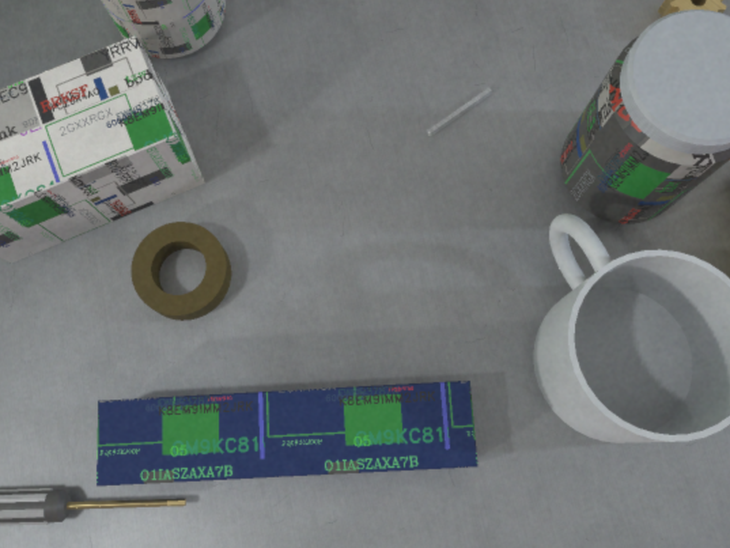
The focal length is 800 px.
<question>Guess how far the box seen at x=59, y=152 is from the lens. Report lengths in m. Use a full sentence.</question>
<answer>From the viewpoint of this photo, the box seen at x=59, y=152 is 0.412 meters away.</answer>
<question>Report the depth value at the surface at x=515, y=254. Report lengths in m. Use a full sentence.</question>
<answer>In this image, the depth of the surface at x=515, y=254 is roughly 0.480 meters.</answer>
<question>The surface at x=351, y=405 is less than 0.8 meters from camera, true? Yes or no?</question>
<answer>yes</answer>
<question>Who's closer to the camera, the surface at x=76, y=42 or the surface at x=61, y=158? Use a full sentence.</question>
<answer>From the camera's viewpoint, the closer of the surface at x=76, y=42 and the surface at x=61, y=158 is the surface at x=61, y=158.</answer>
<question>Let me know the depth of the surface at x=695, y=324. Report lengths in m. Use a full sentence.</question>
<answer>The surface at x=695, y=324 sits 0.448 meters from the camera.</answer>
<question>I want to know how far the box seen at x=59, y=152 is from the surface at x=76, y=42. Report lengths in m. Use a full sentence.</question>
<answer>Going straight from the box seen at x=59, y=152 to the surface at x=76, y=42 covers 0.135 meters.</answer>
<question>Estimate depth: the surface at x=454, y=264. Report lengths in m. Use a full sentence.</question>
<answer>The estimated depth of the surface at x=454, y=264 from the camera is 0.479 meters.</answer>
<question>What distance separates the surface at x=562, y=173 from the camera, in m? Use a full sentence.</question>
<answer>Seen from the camera, the surface at x=562, y=173 lies at a depth of 0.484 meters.</answer>
